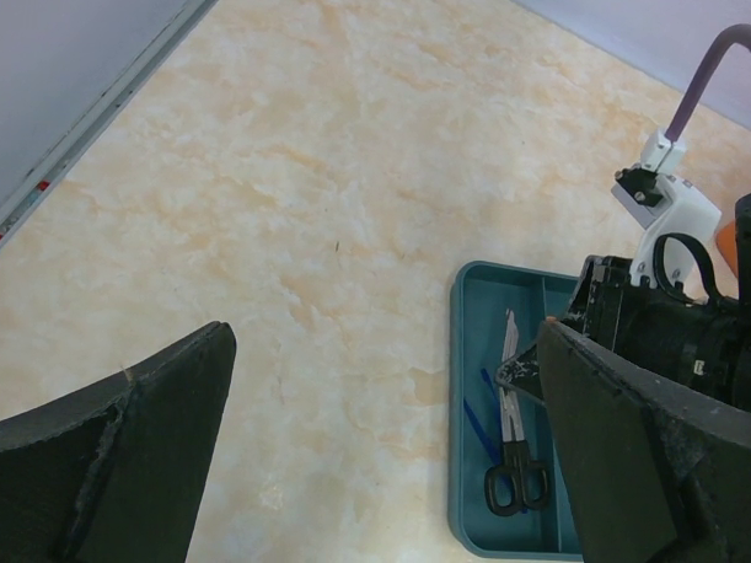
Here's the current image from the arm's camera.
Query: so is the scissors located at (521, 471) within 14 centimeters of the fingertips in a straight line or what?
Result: No
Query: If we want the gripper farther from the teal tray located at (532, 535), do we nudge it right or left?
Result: left
